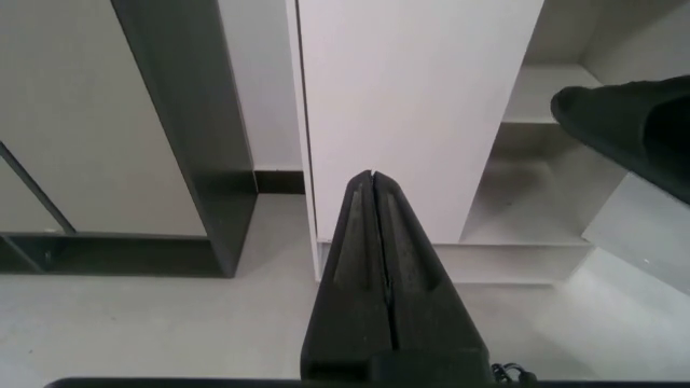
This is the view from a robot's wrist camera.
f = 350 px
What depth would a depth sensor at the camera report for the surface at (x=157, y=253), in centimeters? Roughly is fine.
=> 74cm
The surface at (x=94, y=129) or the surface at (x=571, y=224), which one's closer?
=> The surface at (x=94, y=129)
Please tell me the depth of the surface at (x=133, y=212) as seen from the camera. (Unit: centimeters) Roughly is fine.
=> 59cm
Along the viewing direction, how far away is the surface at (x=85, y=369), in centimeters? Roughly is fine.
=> 60cm
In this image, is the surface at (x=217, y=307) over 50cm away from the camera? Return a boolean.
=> True
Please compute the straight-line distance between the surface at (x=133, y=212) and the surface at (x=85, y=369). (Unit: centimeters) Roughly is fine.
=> 29cm
